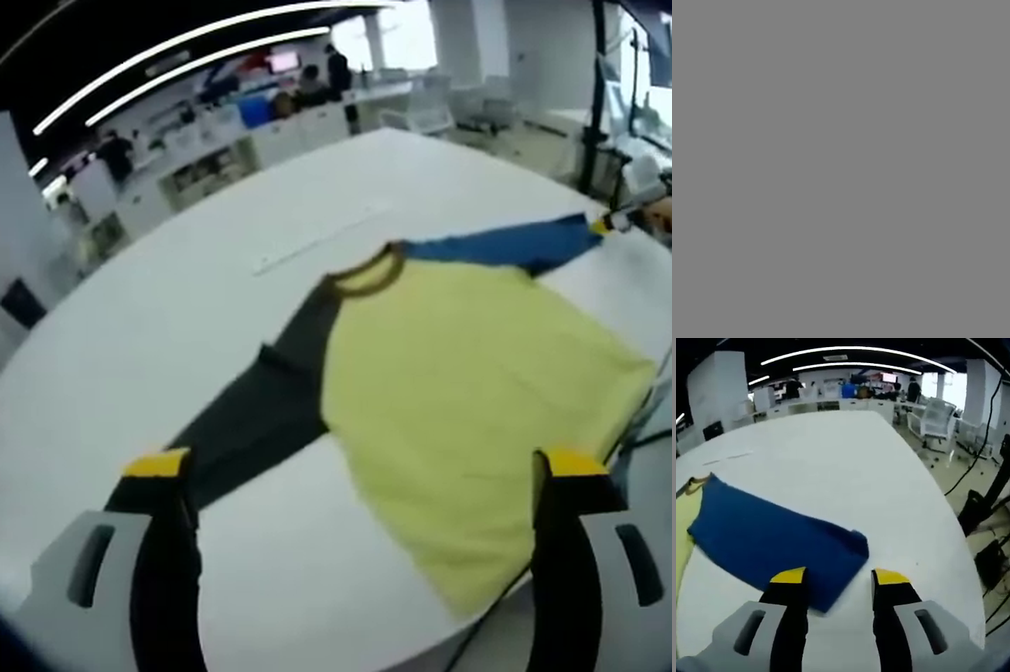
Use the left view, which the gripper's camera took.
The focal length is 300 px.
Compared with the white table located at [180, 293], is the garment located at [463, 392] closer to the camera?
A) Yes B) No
A
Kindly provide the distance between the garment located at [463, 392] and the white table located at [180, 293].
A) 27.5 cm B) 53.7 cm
B
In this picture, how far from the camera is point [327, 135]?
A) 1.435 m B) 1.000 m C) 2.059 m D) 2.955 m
C
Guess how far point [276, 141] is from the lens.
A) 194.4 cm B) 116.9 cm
A
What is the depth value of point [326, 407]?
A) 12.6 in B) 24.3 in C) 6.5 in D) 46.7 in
A
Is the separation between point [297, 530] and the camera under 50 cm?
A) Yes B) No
A
